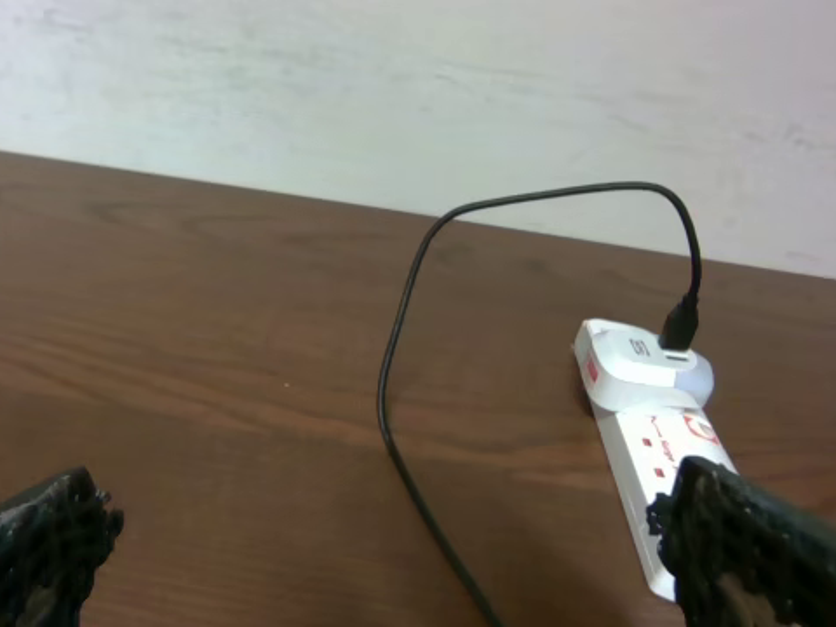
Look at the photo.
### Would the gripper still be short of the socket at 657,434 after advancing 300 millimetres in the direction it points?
No

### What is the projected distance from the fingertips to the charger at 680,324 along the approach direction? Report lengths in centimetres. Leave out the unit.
23.8

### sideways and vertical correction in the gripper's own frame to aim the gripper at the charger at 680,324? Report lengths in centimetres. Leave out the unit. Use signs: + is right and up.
18.6, -7.9

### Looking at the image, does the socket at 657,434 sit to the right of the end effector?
Yes

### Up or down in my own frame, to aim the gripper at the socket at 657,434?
down

